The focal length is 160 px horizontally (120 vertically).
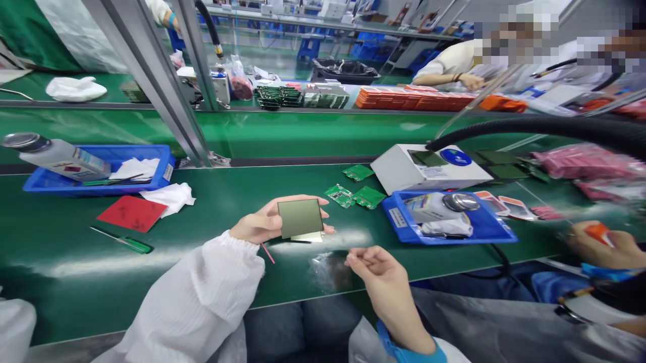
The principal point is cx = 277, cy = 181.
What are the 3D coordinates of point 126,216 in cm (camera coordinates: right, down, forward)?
(-28.7, 8.7, 30.6)

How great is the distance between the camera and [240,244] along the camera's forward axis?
225 mm

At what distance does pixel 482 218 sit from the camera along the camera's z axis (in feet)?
1.173

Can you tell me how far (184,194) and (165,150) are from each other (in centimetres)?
13.5

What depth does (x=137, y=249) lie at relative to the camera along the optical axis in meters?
0.272

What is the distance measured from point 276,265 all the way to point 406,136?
5.472 feet

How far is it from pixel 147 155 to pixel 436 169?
64.0 centimetres

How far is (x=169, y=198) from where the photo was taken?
0.327m

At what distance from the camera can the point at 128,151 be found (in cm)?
36.5

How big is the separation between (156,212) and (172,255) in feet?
0.367

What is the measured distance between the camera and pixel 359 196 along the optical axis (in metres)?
0.387

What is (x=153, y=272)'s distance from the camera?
10.33 inches

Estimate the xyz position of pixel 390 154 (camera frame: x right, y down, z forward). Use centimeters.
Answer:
(26.2, -8.5, 37.7)

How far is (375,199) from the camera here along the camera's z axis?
380mm

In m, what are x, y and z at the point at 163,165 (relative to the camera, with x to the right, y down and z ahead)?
(-0.233, -0.045, 0.329)

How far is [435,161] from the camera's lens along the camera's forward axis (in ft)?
1.134

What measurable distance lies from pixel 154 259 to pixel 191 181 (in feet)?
0.671
